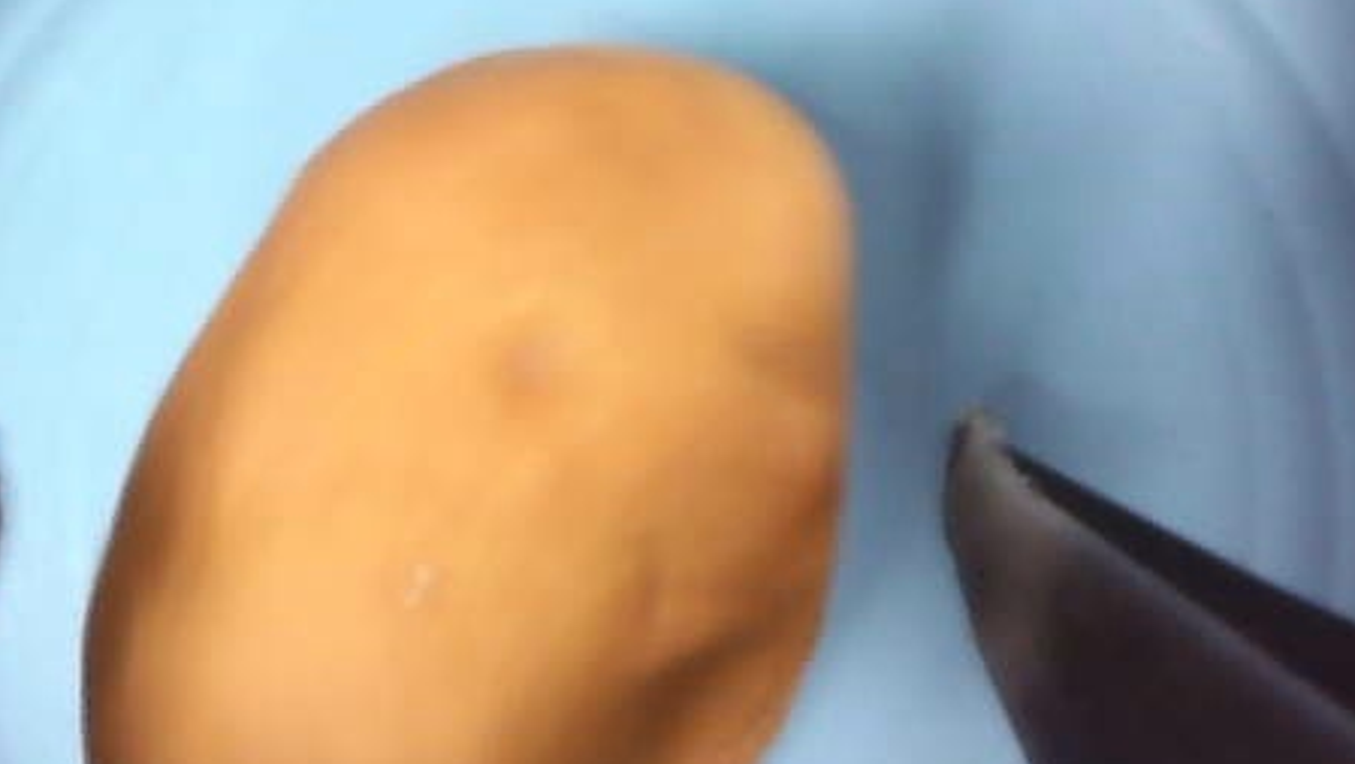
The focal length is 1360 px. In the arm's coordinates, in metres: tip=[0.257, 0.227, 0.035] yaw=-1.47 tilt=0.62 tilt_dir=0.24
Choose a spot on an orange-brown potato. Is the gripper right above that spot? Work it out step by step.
Orange-brown potato: pixel (514, 354)
Going straight down, the gripper lands at: (475, 461)
Offset right in the image ≈ 0.006 m
Offset up in the image ≈ 0.006 m
Image right, in the arm's axes = (cos(yaw), sin(yaw)) = (cos(-1.47), sin(-1.47)) = (0.101, -0.995)
Image up, in the arm's axes = (-sin(yaw), cos(yaw)) = (0.995, 0.101)
Move = offset right × image right + offset up × image up = 0.006 × (0.101, -0.995) + 0.006 × (0.995, 0.101) = (0.007, -0.005) m
Goal = tip + move = (0.257, 0.227) + (0.007, -0.005) = (0.264, 0.222) m
Distance to move = √(0.007² + (-0.005)²) = 0.009 m
Lined up (within 0.02 m)? 0.009 < 0.02, so yes
